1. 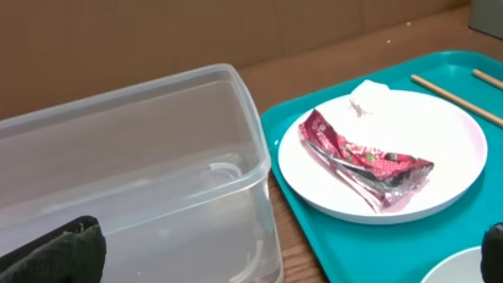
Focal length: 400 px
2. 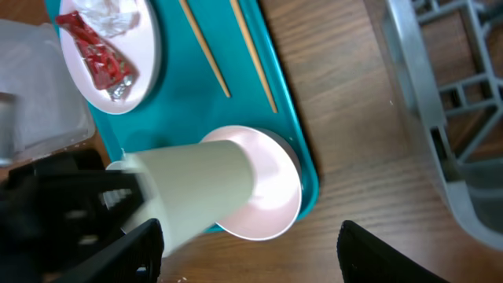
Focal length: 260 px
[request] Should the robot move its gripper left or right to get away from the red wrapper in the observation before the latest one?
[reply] left
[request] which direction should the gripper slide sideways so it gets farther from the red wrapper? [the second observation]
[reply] right
